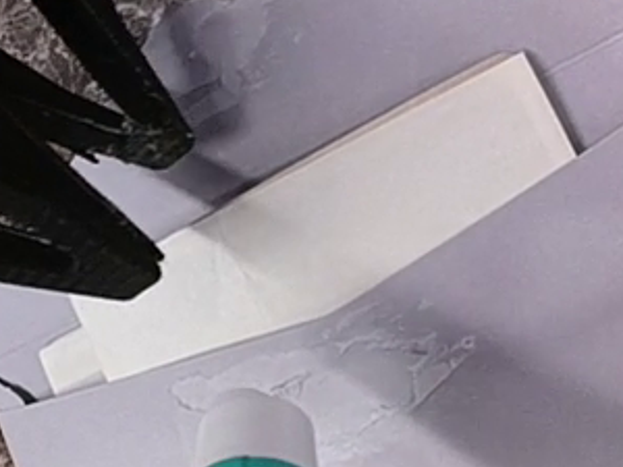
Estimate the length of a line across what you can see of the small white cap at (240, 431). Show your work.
Actual span ~ 1.9 cm
Endpoints: (200, 431), (312, 433)
Span in the image = sqrt((312 - 200)**2 + (433 - 431)**2) = 112 px
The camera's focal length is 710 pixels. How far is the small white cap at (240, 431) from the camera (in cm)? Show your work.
Distance = focal length * actual span / span in the image = 710 * 1.9 / 112 = 12.0 cm
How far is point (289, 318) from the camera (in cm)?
17.2
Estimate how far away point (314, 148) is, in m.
0.171
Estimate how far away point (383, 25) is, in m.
0.166
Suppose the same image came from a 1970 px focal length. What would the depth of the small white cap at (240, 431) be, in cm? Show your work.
Distance = focal length * actual span / span in the image = 1970 * 1.9 / 112 = 33.4 cm
